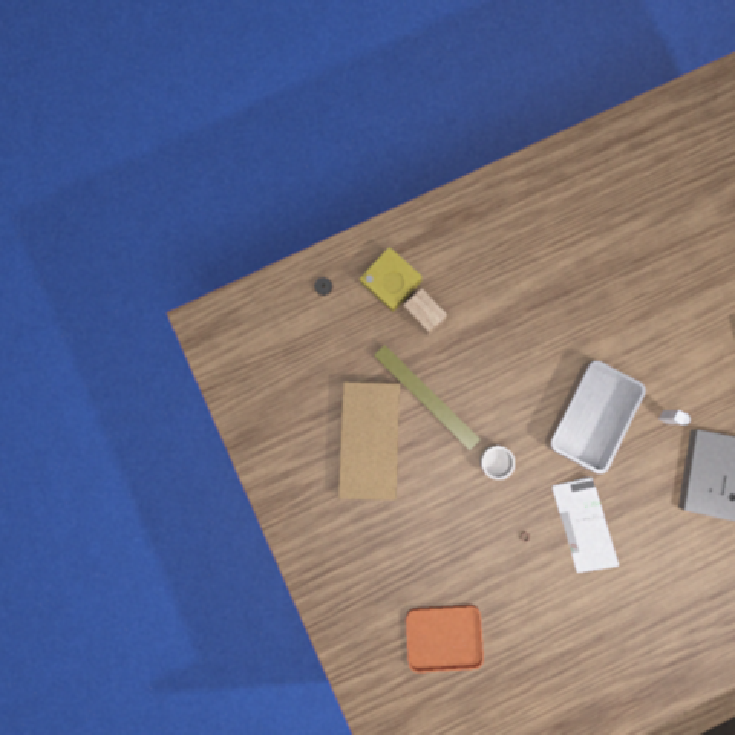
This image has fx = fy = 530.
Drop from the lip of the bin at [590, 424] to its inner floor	4cm
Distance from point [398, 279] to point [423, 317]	9cm
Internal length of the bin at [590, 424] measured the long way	17cm
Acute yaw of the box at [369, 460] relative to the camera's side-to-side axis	88 deg
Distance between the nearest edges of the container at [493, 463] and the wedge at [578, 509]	9cm
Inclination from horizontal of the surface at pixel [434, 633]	0 deg
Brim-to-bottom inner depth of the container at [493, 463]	3cm
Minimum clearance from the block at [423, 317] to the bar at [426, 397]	7cm
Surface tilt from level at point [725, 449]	0 deg
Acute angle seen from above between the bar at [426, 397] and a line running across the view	45 deg
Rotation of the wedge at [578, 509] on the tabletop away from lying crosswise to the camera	75 deg
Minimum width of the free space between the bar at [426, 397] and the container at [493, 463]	2cm
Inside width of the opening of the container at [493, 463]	5cm
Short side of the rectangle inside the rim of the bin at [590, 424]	10cm
